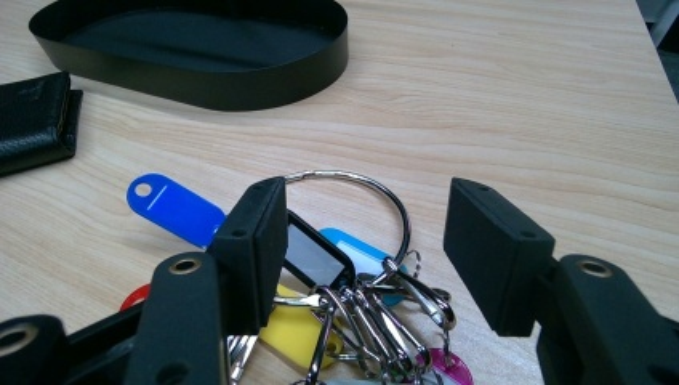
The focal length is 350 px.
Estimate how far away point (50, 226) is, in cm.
17.6
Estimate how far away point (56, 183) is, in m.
0.20
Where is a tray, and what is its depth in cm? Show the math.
Pixel: (199, 48)
Opposite edges: (47, 55), (348, 55)
Apparent size = 348 - 47 = 301 px
Actual size ≈ 24.4 cm
Distance = focal length · actual size / apparent size = 350 · 24.4 / 301 = 28.4 cm
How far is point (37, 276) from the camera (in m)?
0.16
